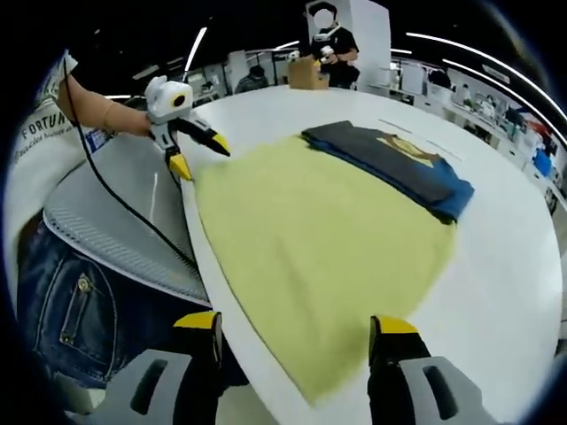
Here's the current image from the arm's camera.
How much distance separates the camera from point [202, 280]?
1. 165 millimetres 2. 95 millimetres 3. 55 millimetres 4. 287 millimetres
1
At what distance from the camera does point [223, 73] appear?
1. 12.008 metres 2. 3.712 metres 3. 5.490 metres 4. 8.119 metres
2
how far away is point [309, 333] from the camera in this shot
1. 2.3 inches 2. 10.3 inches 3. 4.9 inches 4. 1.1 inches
3
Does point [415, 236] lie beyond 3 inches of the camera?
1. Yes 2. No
1
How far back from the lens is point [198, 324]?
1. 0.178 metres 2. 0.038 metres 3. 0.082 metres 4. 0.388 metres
3
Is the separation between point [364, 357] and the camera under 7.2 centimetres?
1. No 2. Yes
1
